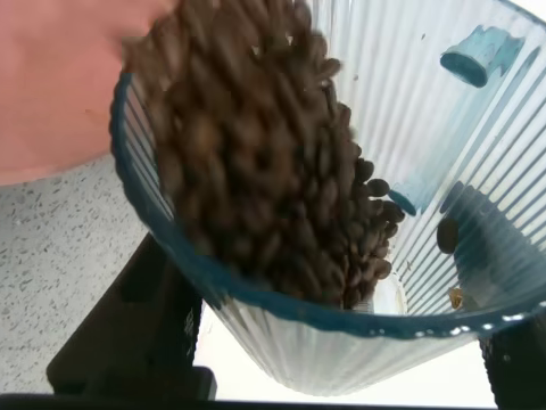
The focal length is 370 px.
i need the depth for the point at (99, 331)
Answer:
I'd estimate 7.2 cm.
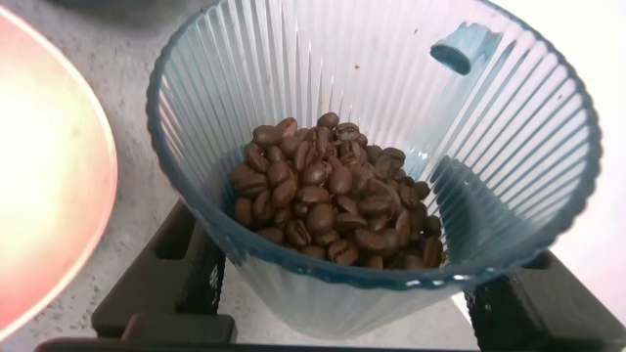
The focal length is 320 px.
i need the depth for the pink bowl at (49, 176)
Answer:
I'd estimate 15.9 cm.
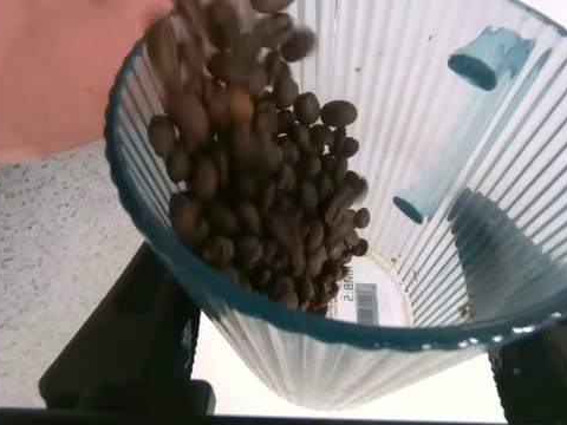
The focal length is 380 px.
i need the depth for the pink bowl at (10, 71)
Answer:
I'd estimate 9.1 cm.
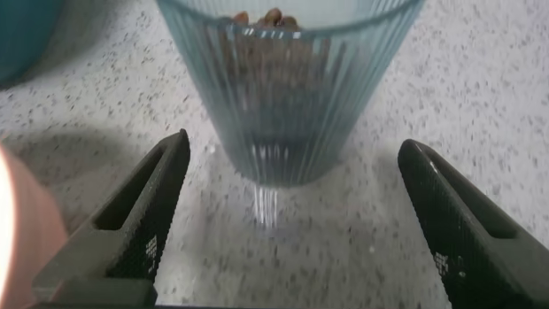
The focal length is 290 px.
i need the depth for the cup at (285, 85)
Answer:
I'd estimate 8.1 cm.
